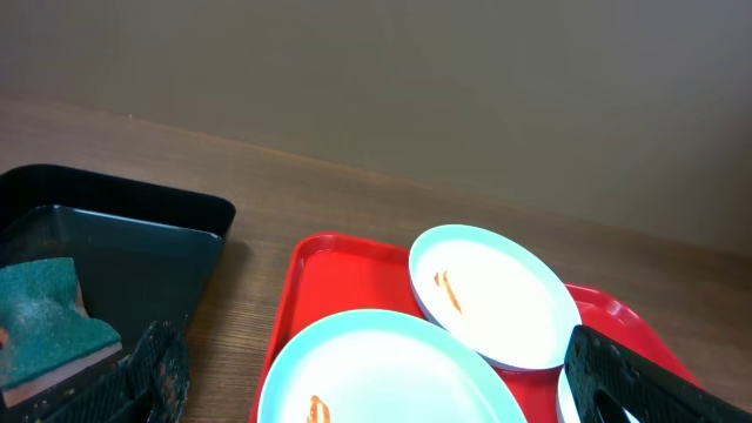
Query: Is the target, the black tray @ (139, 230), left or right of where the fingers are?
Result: left
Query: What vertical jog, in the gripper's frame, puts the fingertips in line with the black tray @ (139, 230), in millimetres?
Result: 99 mm down
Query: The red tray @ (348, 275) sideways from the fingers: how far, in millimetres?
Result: 29 mm to the left
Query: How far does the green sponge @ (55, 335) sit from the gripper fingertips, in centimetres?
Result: approximately 22.3 cm
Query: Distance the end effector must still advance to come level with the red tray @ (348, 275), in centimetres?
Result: approximately 24.6 cm
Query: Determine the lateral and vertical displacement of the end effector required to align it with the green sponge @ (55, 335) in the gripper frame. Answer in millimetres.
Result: 184 mm to the left, 86 mm down
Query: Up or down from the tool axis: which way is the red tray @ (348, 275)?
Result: down
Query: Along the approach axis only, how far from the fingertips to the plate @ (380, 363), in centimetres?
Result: approximately 14.6 cm
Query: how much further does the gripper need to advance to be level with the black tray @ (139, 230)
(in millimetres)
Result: approximately 239 mm
